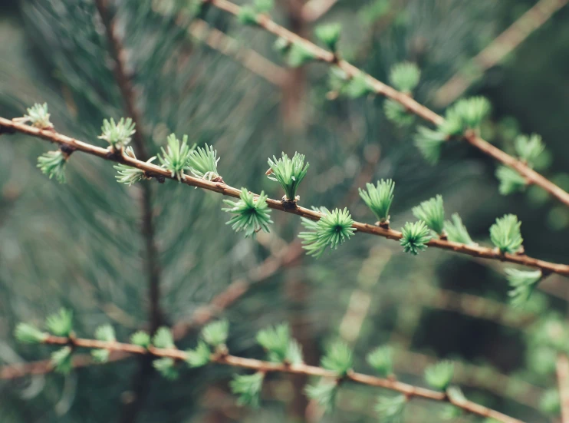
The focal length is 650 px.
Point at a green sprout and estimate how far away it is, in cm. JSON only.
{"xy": [327, 232], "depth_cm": 25.0}
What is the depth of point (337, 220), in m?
0.249
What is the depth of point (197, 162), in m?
0.251
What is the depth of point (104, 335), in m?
0.325
